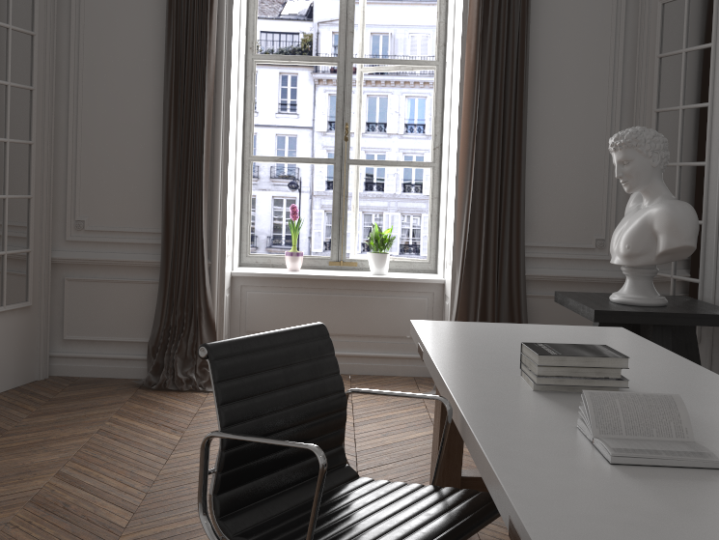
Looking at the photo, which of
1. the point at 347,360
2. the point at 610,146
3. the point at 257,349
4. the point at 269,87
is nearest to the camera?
the point at 257,349

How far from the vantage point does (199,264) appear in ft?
17.8

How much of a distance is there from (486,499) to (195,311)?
3.60m

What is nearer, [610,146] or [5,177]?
[610,146]

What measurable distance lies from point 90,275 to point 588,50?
3.55 metres

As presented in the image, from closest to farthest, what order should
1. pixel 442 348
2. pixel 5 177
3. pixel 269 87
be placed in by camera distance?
pixel 442 348 → pixel 5 177 → pixel 269 87

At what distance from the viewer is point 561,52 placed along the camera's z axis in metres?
5.49

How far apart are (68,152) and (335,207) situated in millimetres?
1897

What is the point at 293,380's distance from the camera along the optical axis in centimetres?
220

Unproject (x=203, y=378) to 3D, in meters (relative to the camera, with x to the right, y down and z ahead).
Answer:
(-0.99, 0.68, 5.40)

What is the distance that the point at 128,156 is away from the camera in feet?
18.0

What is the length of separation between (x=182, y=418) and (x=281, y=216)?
4.55 meters

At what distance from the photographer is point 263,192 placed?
9000 millimetres

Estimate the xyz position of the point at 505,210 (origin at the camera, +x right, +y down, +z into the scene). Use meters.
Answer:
(0.92, -0.38, 5.42)

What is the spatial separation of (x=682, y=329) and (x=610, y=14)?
7.10ft

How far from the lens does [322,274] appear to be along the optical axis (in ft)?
19.3

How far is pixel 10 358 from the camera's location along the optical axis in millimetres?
5146

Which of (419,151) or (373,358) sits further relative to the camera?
(419,151)

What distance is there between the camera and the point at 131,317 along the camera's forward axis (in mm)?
5572

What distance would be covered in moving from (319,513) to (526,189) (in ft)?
12.6

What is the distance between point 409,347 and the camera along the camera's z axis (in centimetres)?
600

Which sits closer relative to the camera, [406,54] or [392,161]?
[392,161]

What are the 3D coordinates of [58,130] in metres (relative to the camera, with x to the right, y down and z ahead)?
(-1.96, -0.90, 5.45)
